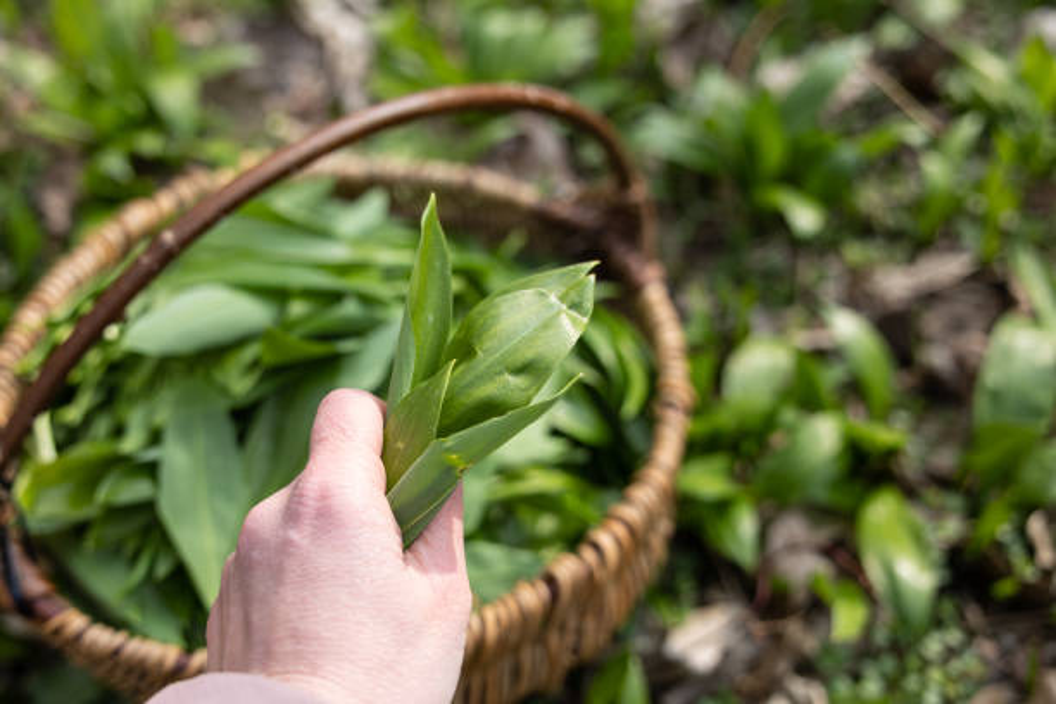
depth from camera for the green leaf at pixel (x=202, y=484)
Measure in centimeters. Its depth is about 56.1 centimeters.
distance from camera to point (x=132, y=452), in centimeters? Roughly 57.5 centimeters from the viewpoint.
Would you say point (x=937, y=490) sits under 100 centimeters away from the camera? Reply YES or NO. YES.
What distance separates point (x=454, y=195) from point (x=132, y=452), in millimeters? The distance is about 293 millimeters.
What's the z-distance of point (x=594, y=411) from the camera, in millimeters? Roughly 665 millimeters.
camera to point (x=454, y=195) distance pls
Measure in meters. About 0.751 meters from the camera.
